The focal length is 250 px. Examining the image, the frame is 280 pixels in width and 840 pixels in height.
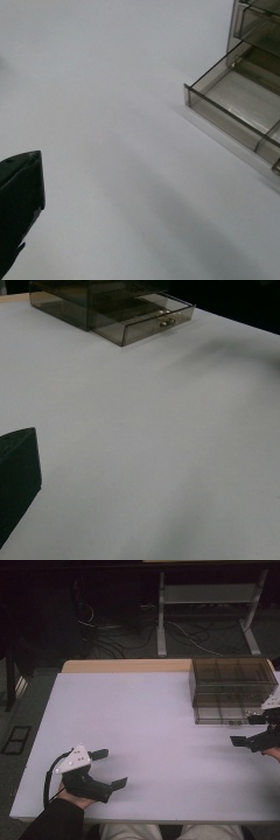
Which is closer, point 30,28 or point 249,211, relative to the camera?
point 249,211

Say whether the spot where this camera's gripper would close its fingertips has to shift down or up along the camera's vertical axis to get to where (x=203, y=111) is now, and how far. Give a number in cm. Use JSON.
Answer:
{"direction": "up", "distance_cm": 3.2}

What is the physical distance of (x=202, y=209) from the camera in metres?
0.193

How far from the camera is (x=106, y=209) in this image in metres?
0.207

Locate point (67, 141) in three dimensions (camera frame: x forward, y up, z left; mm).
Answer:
(251, -2, 72)

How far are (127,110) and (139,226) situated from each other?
0.382 ft

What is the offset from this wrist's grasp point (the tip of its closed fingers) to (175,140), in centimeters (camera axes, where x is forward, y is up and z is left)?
(11.7, 0.6, -2.4)

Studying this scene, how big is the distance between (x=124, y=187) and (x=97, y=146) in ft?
0.168

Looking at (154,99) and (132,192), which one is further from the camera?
(154,99)

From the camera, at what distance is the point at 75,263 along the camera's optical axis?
0.189 metres

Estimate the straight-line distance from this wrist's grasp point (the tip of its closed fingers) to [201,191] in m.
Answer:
0.103

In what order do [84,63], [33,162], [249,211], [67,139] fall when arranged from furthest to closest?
[84,63] → [67,139] → [249,211] → [33,162]

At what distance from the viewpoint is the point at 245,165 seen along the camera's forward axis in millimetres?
205

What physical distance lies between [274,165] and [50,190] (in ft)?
0.604

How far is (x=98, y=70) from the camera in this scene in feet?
0.977

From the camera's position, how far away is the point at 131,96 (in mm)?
267

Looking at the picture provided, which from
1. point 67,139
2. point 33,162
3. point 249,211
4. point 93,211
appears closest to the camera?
point 33,162

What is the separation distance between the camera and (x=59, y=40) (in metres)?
0.345

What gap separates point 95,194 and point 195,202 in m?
0.083

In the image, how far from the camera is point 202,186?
0.664ft

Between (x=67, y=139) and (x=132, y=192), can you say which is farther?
(x=67, y=139)

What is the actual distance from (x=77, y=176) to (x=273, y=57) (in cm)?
20.6

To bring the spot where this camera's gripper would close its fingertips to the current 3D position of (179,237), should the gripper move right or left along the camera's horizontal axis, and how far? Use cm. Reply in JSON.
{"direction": "right", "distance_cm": 2.0}

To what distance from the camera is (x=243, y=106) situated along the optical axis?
0.236m

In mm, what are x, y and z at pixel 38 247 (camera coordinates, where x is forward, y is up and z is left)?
(200, -86, 80)

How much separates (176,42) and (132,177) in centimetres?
17.5

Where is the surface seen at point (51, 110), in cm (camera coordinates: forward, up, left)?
(27.7, 3.3, 9.7)
